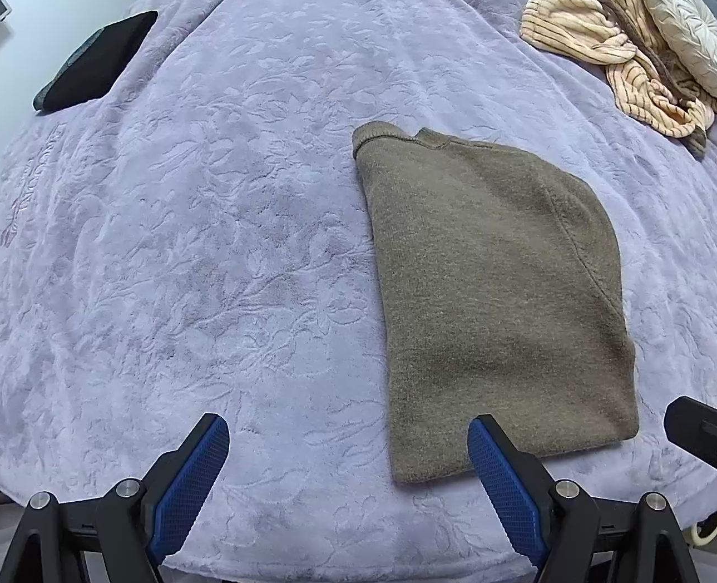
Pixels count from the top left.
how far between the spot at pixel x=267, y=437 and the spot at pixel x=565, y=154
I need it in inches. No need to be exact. 17 in
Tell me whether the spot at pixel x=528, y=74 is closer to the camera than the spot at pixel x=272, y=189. nope
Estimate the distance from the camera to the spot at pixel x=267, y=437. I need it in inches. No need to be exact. 9 in
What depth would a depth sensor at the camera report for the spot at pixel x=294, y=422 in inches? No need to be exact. 9 in
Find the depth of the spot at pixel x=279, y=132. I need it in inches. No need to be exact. 13 in
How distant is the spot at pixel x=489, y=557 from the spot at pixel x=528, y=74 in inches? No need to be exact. 23 in
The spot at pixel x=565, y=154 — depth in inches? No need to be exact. 13 in
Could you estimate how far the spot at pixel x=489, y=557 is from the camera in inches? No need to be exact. 7 in
